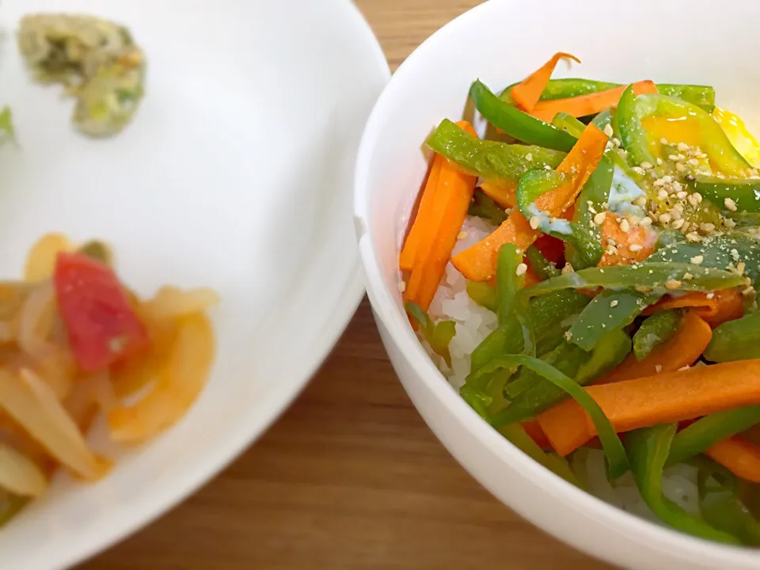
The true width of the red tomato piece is 18 mm.
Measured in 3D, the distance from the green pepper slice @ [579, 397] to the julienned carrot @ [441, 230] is 57 mm.
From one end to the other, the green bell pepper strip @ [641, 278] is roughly 49 mm.
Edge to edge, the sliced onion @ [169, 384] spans 11 mm.
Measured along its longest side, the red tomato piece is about 31 mm.
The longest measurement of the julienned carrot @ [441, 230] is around 46 mm.
